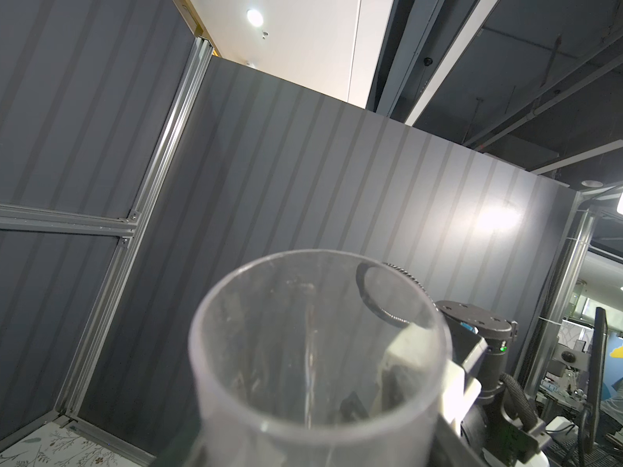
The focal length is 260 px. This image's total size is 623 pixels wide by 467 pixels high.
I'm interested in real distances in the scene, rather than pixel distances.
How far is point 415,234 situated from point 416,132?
0.240m

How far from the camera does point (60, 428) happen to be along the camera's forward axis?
598 mm

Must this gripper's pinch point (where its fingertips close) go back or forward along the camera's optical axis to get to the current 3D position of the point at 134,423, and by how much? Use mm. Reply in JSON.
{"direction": "back", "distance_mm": 25}

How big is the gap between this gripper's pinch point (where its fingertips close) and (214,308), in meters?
0.048

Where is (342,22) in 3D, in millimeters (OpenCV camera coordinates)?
(228, -1440, 1904)

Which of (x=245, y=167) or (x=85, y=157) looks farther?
(x=245, y=167)

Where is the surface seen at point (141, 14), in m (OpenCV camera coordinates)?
(-0.334, -0.402, 0.516)

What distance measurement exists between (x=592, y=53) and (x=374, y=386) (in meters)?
2.843

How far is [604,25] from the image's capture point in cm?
191.4

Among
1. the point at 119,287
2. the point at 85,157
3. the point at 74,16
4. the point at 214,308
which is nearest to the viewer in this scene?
the point at 214,308

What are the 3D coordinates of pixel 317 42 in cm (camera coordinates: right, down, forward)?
(5.0, -148.5, 217.5)

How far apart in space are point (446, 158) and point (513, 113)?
2640 millimetres

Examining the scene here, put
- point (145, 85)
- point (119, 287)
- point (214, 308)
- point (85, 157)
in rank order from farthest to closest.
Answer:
point (119, 287) → point (145, 85) → point (85, 157) → point (214, 308)

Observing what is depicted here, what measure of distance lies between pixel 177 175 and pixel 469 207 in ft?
2.455

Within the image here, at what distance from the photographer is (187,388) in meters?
0.669

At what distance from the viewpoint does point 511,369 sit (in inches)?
24.53

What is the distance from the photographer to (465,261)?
637mm

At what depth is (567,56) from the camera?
2.226 m

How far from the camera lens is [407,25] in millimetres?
2290

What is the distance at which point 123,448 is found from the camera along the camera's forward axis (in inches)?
2.58

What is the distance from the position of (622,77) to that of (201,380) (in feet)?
10.902

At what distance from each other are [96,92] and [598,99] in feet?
11.272

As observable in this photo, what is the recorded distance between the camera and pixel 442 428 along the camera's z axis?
6.4 centimetres

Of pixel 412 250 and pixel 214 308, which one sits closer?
pixel 214 308

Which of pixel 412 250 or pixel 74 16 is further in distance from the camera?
pixel 412 250

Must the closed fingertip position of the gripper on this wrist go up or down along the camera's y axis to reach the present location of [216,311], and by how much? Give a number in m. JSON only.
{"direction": "up", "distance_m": 0.032}

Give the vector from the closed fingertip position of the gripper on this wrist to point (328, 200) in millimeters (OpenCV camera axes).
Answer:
(45, -128, 567)
